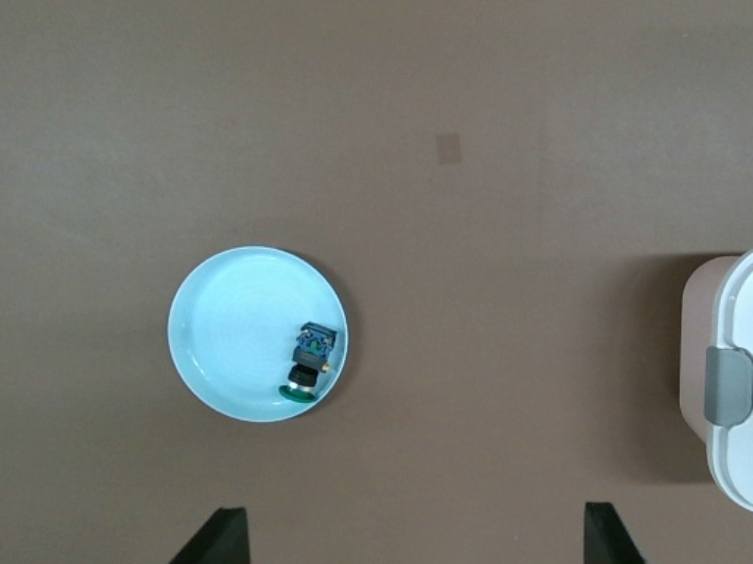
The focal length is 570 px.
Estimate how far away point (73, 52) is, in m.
0.561
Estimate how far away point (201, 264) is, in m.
0.571
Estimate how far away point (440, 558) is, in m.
0.637
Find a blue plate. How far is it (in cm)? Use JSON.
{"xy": [243, 302], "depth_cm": 59.4}
